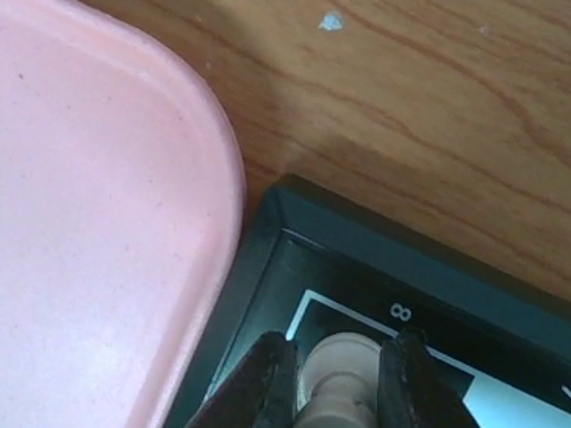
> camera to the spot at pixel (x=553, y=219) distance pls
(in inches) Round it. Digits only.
4
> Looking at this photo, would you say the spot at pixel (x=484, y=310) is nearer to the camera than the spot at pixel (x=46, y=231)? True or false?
True.
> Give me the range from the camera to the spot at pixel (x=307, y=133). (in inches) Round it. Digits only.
5
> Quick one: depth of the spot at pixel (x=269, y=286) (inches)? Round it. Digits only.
4
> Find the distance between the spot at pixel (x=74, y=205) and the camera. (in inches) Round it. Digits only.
5
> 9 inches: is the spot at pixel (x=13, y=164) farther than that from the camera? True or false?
False.
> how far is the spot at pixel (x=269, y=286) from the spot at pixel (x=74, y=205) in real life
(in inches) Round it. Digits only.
2
